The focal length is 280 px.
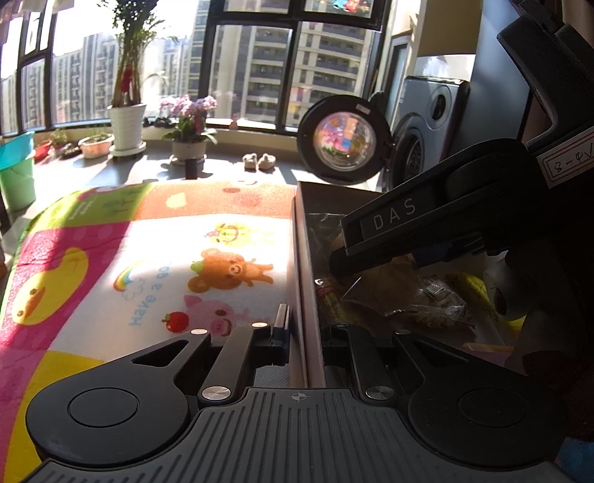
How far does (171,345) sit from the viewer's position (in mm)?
79

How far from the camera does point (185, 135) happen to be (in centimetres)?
173.6

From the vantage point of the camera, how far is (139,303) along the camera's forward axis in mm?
182

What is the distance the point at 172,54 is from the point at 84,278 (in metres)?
2.37

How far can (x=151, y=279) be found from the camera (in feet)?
0.68

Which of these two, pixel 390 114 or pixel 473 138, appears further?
pixel 390 114

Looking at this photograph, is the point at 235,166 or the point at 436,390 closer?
the point at 436,390

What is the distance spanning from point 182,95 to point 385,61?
5.432 feet

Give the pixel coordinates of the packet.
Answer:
(386, 293)

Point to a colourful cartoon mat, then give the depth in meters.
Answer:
(167,260), 0.230 meters

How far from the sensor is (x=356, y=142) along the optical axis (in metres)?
1.44

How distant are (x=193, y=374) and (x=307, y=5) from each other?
233.9 centimetres

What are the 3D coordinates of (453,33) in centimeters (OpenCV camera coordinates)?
(81.5, -109.6, 95.5)

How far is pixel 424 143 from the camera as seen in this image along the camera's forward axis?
1.01m

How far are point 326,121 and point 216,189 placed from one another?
119.7 cm

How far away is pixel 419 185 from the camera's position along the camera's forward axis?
0.11 m

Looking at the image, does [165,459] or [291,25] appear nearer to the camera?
[165,459]

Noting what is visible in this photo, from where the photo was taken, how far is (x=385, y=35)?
1610 mm

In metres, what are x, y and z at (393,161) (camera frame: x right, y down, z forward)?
(0.498, -0.431, 1.341)
